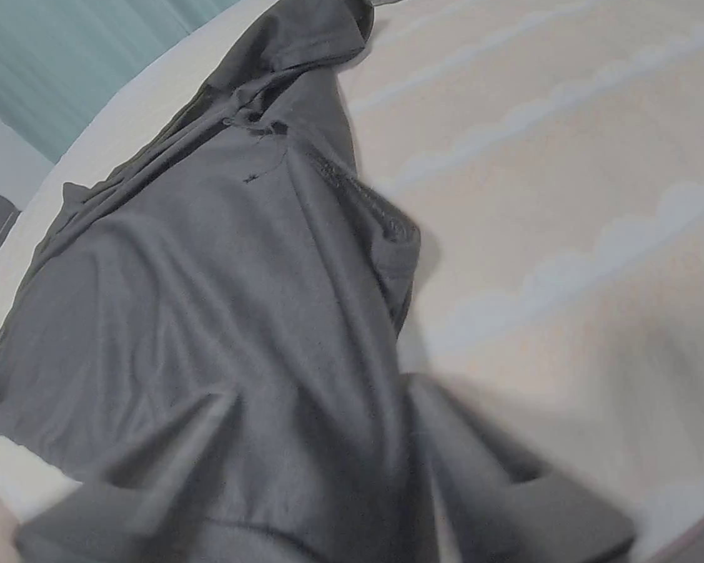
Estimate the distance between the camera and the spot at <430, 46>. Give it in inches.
7.5 in
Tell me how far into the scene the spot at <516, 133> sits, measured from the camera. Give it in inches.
5.2 in
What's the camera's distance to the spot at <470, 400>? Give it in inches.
3.9 in
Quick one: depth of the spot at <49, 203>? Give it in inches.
21.0 in
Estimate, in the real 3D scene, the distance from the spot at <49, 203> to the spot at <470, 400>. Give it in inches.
34.0 in
